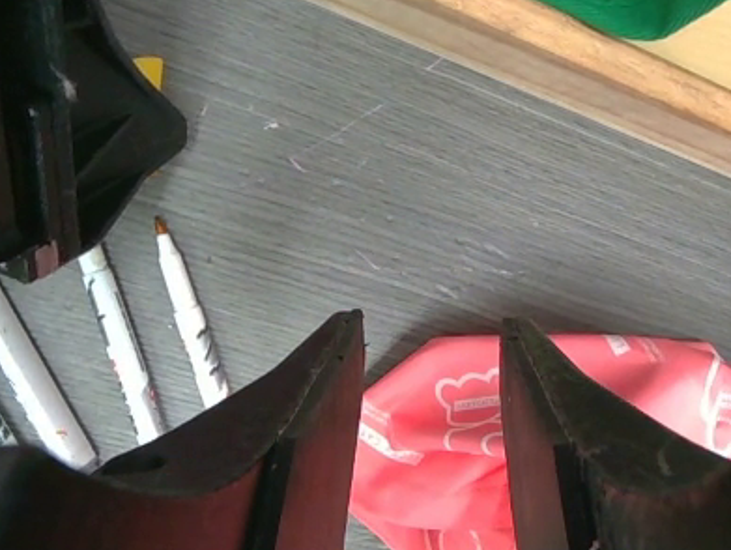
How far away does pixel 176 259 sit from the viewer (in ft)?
0.93

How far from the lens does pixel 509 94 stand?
0.31m

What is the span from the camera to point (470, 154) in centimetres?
31.0

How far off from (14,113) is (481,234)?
0.627 ft

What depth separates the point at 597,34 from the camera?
0.26 meters

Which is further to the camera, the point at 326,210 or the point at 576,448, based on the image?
the point at 326,210

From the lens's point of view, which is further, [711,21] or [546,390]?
[711,21]

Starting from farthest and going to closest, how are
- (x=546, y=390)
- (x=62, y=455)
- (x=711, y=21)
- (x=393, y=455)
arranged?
(x=711, y=21) > (x=393, y=455) > (x=62, y=455) > (x=546, y=390)

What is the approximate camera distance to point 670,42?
1.051ft

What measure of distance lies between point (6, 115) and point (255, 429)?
12.1 cm

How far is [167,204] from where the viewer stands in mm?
286

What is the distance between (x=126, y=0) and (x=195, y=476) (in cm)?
25.1

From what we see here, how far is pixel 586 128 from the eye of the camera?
1.052 ft

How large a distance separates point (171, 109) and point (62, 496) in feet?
0.74

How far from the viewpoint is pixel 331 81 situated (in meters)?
0.30

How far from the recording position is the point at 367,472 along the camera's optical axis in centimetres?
29.6

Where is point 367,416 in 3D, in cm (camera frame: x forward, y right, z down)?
(29.5, 0.2, 5.6)

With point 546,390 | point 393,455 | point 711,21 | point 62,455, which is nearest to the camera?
point 546,390

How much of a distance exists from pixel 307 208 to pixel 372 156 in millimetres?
35

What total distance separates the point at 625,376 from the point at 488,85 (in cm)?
13.9

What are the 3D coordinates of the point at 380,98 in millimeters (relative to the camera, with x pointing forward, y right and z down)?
(301, 7, -73)

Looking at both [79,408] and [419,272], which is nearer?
[79,408]

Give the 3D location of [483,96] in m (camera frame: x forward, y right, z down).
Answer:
(0.310, 0.051, -0.077)
